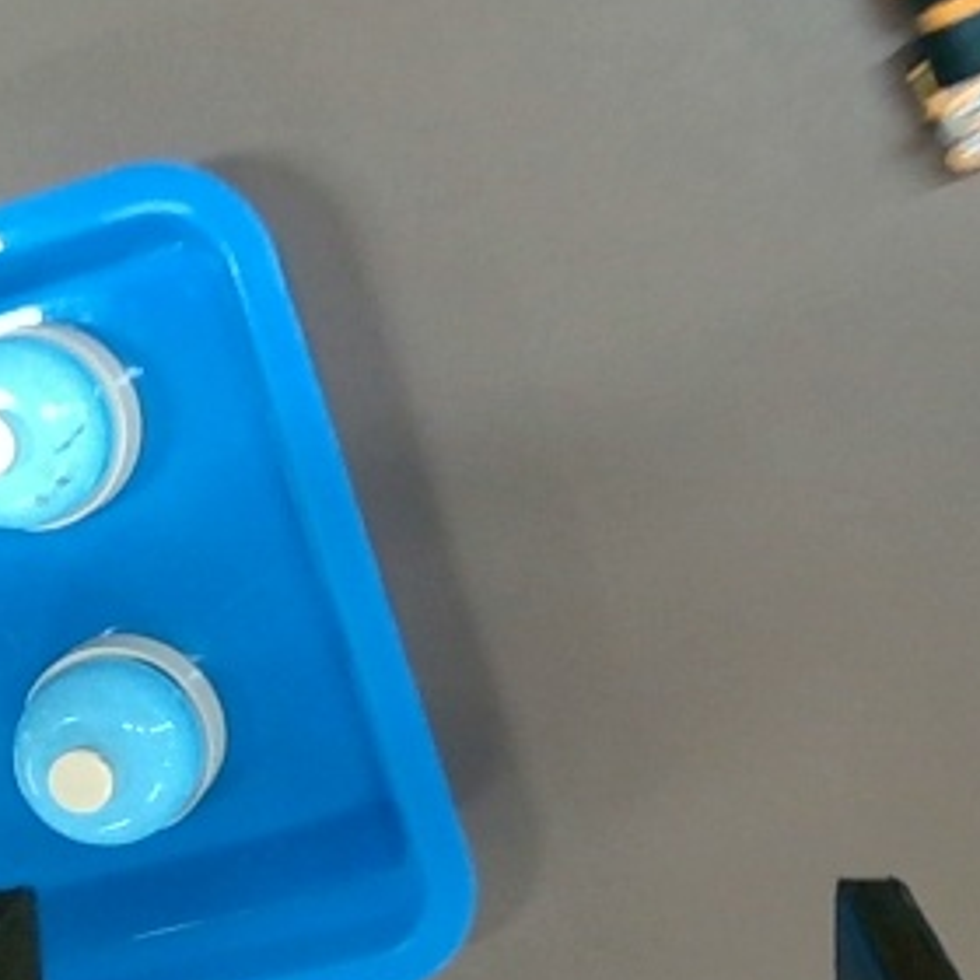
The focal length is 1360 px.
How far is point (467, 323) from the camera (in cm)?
41.5
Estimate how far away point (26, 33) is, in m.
0.41
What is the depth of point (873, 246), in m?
0.40
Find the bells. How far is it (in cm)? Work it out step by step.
Pixel: (33, 435)
Opposite edges: (29, 330), (29, 530)
Size in pixels = 530 - 330 = 200 px
Physical size ~ 5.9 cm
Depth = focal length * physical size / size in pixels = 1360 * 5.9 / 200 = 40.1 cm
